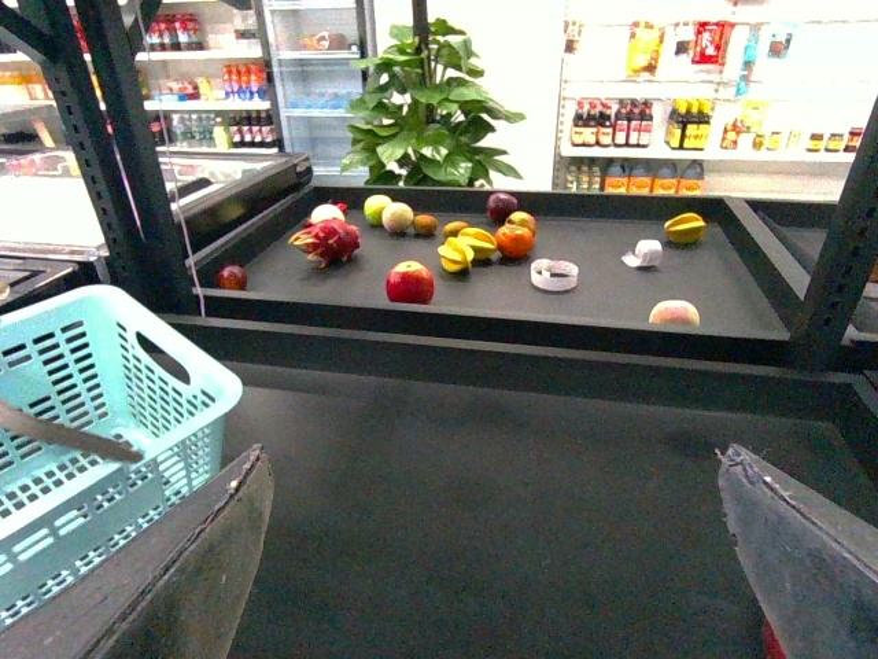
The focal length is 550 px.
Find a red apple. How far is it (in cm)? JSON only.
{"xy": [409, 282], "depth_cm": 108.1}
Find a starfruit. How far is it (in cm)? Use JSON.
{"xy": [683, 229], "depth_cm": 132.0}
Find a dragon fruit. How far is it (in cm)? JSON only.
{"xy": [327, 240], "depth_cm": 127.7}
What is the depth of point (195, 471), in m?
0.486
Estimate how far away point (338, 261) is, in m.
1.316
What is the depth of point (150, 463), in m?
0.438
